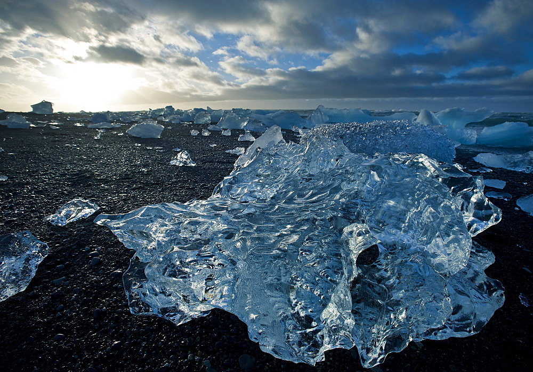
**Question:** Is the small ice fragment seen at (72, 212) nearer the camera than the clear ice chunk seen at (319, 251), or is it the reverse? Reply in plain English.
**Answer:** Checking the small ice fragment seen at (72, 212) against the clear ice chunk seen at (319, 251), the one with less depth is the clear ice chunk.

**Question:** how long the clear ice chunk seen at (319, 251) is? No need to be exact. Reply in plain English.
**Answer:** The estimate for the length of the clear ice chunk seen at (319, 251) is 810 mm.

